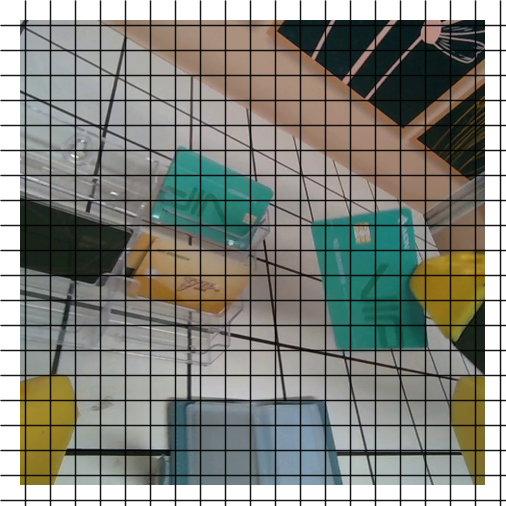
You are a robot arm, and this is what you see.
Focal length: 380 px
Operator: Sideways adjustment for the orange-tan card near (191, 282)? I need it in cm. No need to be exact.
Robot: Should be 5 centimetres to the left.
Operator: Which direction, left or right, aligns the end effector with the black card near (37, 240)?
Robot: Left, that's it.
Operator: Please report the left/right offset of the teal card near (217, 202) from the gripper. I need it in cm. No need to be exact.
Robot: About 3 centimetres to the left, I think.
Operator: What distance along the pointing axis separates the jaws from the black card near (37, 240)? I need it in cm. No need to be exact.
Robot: Approximately 14 centimetres.
